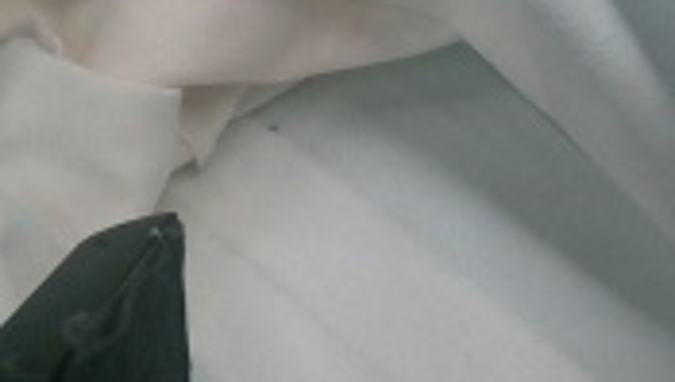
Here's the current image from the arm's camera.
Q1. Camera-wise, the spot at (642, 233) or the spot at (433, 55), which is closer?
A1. spot at (642, 233)

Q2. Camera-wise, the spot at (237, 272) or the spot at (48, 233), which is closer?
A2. spot at (48, 233)

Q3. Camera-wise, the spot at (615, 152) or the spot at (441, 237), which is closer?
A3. spot at (615, 152)

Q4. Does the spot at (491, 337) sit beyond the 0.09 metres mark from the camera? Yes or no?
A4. Yes

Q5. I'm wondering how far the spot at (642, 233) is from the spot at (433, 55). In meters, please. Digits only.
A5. 0.090

